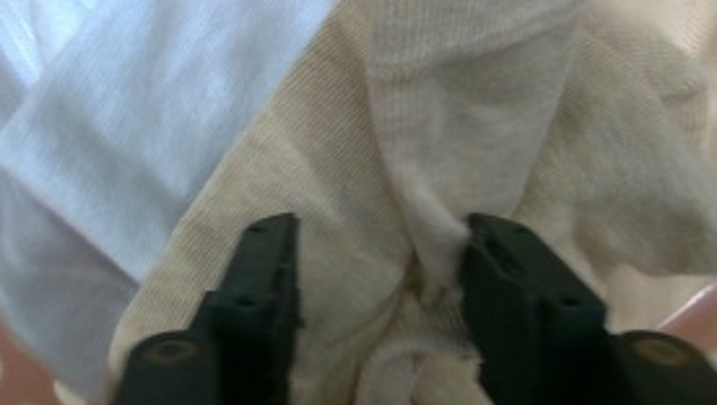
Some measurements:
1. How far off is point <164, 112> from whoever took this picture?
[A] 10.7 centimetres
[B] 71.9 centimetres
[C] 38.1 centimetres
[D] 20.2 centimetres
[A]
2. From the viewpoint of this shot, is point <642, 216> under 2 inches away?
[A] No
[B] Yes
[A]
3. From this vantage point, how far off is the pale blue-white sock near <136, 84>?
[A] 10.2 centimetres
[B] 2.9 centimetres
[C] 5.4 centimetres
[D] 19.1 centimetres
[A]
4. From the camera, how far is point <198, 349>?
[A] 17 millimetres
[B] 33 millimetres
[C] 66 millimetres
[C]
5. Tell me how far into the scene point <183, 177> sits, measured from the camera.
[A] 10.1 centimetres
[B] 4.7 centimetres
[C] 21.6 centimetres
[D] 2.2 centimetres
[A]
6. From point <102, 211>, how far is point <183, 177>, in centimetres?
1.5 centimetres.
